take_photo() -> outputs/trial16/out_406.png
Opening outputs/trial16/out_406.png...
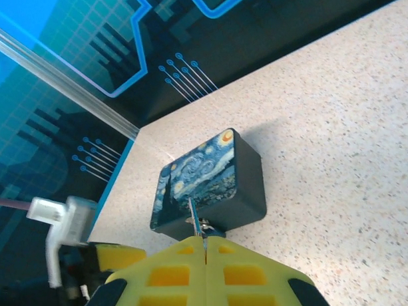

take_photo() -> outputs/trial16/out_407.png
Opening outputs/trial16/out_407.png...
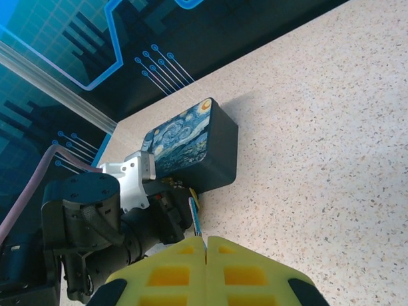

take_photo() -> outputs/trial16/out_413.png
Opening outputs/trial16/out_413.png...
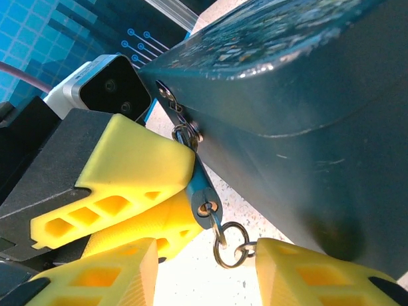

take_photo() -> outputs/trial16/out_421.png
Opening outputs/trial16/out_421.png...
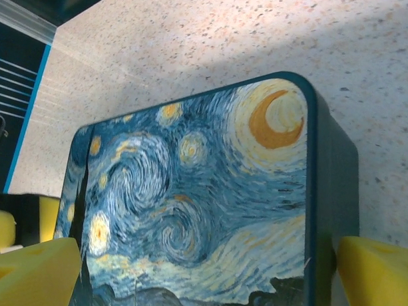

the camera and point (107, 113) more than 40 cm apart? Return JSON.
{"result": false}
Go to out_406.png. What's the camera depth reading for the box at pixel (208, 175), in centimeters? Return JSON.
{"result_cm": 38.0}
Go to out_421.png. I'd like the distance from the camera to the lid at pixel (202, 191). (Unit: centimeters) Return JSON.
{"result_cm": 9.9}
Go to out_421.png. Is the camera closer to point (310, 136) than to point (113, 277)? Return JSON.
{"result": true}
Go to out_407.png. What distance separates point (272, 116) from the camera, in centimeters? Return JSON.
{"result_cm": 41.9}
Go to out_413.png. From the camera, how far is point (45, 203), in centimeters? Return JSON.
{"result_cm": 8.4}
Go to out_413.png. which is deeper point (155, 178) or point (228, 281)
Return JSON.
{"result": "point (228, 281)"}
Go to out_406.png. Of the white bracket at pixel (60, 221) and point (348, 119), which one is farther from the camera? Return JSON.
{"result": "point (348, 119)"}
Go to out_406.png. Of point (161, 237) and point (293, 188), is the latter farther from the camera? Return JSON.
{"result": false}
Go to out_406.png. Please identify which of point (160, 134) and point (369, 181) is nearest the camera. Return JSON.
{"result": "point (369, 181)"}
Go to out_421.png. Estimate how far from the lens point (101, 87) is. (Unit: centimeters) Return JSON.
{"result_cm": 35.4}
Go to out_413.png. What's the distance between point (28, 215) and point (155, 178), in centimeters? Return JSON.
{"result_cm": 4.4}
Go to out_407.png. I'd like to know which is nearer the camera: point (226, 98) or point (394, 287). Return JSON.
{"result": "point (394, 287)"}
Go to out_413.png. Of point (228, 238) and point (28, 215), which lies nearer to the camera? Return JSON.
{"result": "point (28, 215)"}
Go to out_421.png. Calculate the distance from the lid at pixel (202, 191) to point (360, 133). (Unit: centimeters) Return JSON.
{"result_cm": 9.5}
